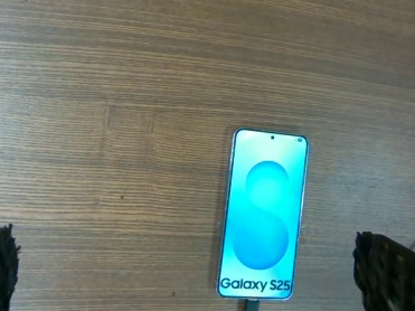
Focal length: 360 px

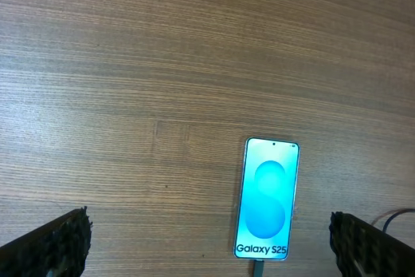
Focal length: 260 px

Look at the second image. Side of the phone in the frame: right.
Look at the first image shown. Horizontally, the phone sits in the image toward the right.
